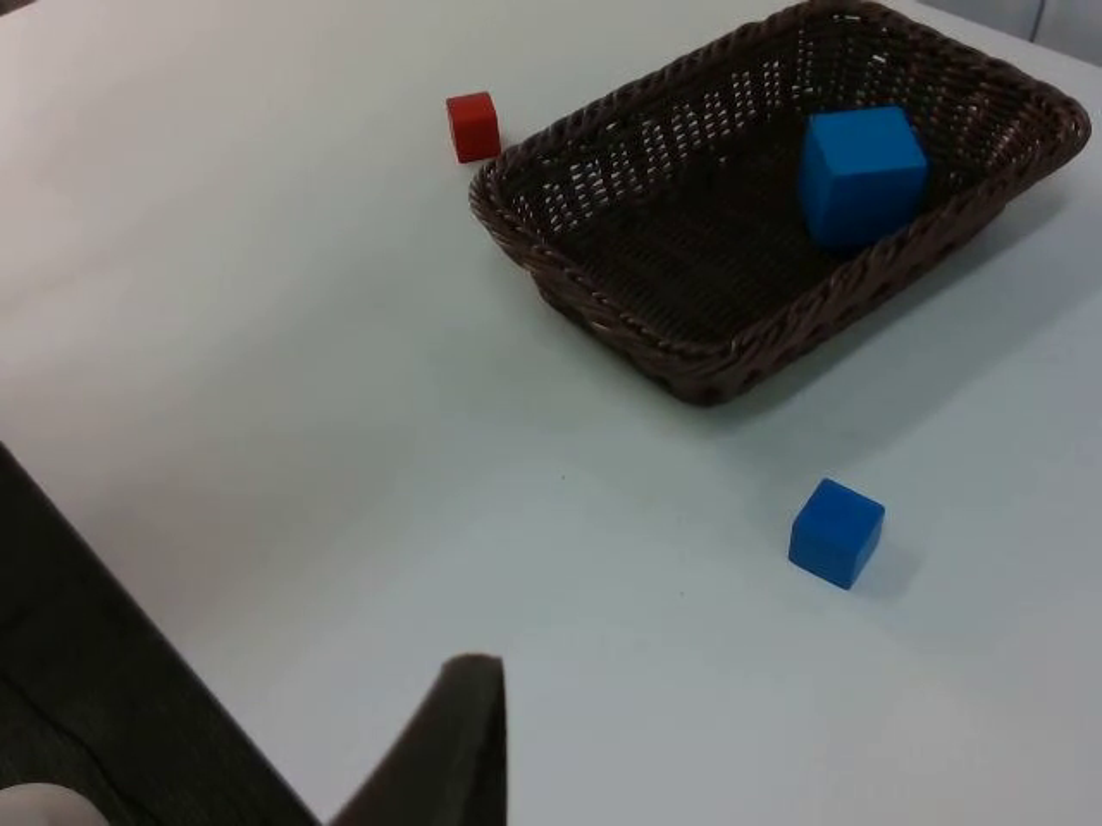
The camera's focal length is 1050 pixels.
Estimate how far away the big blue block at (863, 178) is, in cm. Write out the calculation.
Physical span ≈ 6.8 cm
Opposite edges: (800, 186), (926, 172)
Apparent span = √((926 - 800)² + (186 - 172)²) = 127 px
Distance from the camera = focal length × physical span / apparent span = 1050 × 6.8 / 127 = 56.2 cm
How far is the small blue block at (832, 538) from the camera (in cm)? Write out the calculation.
Physical span ≈ 3.9 cm
Opposite edges: (814, 574), (855, 493)
Apparent span = √((855 - 814)² + (574 - 493)²) = 91 px
Distance from the camera = focal length × physical span / apparent span = 1050 × 3.9 / 91 = 45.0 cm
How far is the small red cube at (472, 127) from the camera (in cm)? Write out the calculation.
Physical span ≈ 2.9 cm
Opposite edges: (451, 131), (497, 123)
Apparent span = √((497 - 451)² + (131 - 123)²) = 47 px
Distance from the camera = focal length × physical span / apparent span = 1050 × 2.9 / 47 = 64.8 cm
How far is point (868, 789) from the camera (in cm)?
38.9
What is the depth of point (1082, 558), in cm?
44.5
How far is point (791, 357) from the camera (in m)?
0.517
